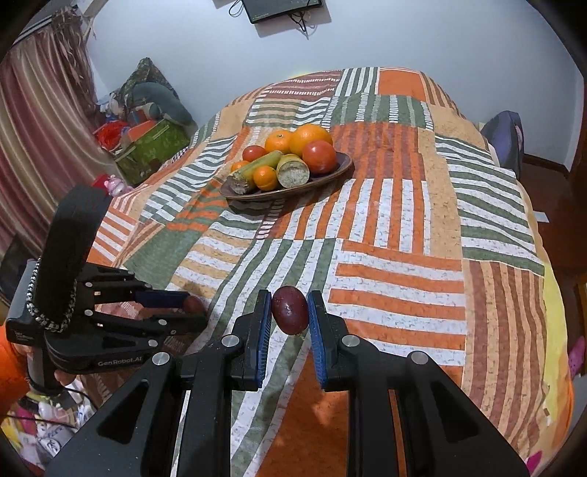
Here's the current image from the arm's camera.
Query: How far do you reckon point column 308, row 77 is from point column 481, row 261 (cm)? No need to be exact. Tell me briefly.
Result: It comes to 61 cm.
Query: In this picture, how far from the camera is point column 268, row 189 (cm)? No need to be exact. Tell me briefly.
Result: 28 cm, roughly.
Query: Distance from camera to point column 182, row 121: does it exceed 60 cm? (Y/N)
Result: Y
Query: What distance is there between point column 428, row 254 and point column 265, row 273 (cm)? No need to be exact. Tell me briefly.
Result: About 15 cm.
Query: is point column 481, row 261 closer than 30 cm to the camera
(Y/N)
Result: Y
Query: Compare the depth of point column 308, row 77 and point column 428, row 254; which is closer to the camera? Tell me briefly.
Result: Pretty sure it's point column 428, row 254.
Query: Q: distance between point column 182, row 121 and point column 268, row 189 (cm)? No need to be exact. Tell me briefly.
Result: Around 154 cm.
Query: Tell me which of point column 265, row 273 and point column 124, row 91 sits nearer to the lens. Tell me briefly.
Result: Pretty sure it's point column 265, row 273.
